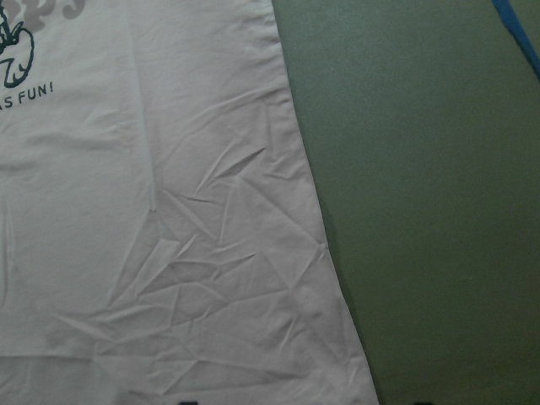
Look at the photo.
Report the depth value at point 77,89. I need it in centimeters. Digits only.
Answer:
31.4
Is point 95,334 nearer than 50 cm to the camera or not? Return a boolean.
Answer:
true
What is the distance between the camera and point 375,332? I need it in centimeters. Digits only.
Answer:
23.7
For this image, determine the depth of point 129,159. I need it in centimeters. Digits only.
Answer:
29.3
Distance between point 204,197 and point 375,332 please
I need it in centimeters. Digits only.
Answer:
14.4
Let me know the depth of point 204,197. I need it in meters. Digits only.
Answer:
0.276
